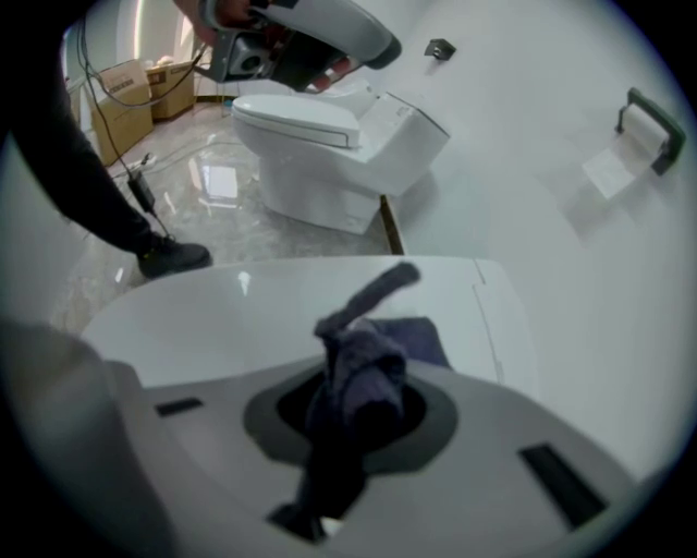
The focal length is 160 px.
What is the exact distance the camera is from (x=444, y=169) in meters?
0.587

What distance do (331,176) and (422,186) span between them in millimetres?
465

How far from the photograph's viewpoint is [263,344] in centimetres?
9.8

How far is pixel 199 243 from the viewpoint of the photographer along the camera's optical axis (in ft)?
1.695

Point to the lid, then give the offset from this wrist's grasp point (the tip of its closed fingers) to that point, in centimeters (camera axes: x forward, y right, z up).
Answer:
[207, 315], offset (-1.7, -9.0, 2.6)

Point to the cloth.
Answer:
[365,354]

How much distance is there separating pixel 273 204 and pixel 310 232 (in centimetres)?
21.8

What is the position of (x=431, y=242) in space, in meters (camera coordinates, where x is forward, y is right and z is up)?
(0.673, 0.357, 0.148)

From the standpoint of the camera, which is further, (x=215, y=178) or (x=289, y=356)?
(x=215, y=178)

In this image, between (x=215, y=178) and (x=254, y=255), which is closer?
(x=254, y=255)

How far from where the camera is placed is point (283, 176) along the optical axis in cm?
55.6

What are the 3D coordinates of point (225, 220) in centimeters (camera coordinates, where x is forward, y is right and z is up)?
(60.2, -54.7, 24.4)

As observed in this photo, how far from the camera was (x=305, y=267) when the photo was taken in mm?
130

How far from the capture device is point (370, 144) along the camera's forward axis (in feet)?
1.626

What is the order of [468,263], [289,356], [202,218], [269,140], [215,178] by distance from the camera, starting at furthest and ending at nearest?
[215,178], [202,218], [269,140], [468,263], [289,356]

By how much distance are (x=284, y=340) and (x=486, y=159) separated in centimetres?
76.6

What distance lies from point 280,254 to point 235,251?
7.11 inches

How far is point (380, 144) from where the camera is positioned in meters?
0.436

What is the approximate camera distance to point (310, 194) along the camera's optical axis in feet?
2.084
